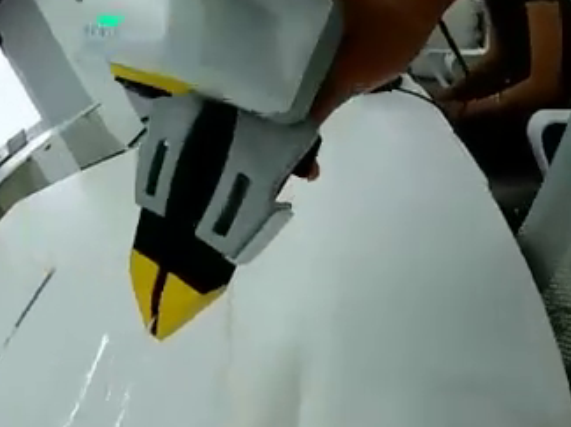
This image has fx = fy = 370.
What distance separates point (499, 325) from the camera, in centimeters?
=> 21.7
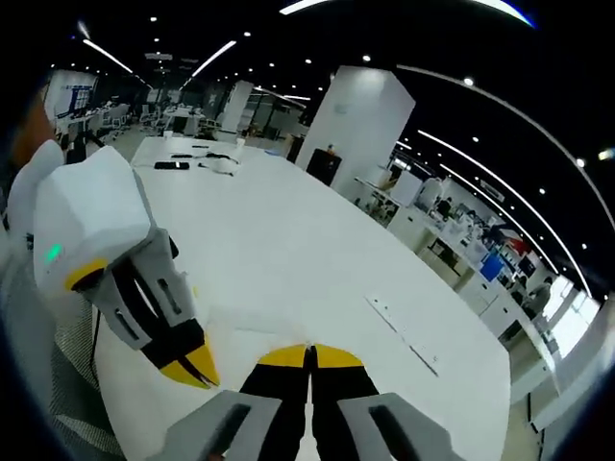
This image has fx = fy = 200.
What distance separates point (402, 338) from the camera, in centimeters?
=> 42.0
